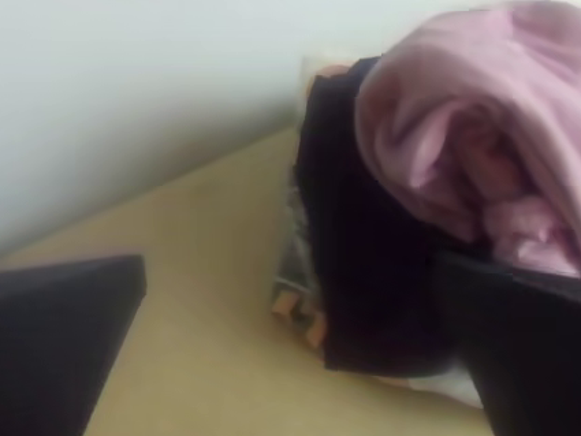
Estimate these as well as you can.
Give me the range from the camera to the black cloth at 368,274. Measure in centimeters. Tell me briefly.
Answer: Roughly 24.8 cm.
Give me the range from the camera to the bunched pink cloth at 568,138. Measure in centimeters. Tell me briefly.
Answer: Roughly 16.0 cm.
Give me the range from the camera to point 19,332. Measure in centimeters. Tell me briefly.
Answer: Roughly 6.3 cm.
